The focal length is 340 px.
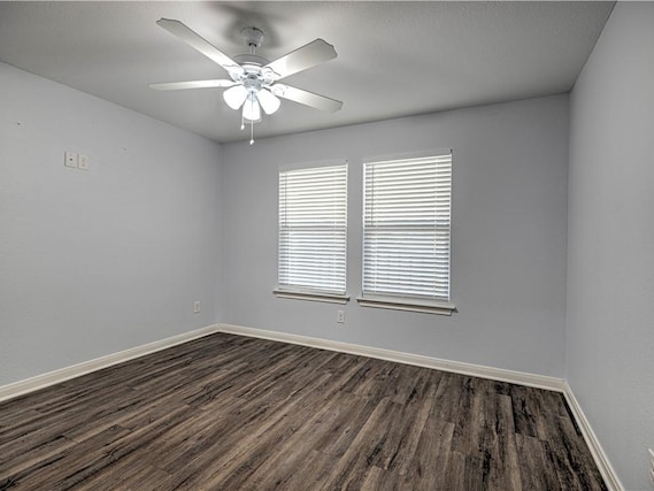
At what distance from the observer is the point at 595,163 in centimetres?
208

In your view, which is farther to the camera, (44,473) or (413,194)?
(413,194)

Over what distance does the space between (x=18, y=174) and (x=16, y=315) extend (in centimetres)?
108

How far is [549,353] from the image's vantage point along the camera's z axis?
288 centimetres

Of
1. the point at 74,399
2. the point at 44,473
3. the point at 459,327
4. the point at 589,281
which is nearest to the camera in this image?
the point at 44,473

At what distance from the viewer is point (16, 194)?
2.61m

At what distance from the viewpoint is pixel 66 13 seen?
192cm

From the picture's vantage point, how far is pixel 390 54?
2.27 meters

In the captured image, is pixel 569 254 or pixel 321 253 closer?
pixel 569 254

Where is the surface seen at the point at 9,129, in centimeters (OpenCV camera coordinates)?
(-237, -87, 256)

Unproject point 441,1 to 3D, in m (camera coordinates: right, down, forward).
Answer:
(0.60, -1.26, 1.75)

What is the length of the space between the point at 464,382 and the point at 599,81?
95.9 inches

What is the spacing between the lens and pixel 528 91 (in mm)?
2780

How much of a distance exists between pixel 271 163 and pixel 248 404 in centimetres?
275

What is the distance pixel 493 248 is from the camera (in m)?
3.08

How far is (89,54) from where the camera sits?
7.72ft

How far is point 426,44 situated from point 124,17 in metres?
1.79

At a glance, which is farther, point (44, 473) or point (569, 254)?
point (569, 254)

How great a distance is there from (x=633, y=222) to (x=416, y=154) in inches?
81.6

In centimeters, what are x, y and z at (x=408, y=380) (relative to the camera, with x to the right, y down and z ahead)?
(73, 120, 303)

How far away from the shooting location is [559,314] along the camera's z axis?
112 inches

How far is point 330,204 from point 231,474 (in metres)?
2.73

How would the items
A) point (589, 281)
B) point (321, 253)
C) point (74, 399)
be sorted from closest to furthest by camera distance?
point (589, 281)
point (74, 399)
point (321, 253)
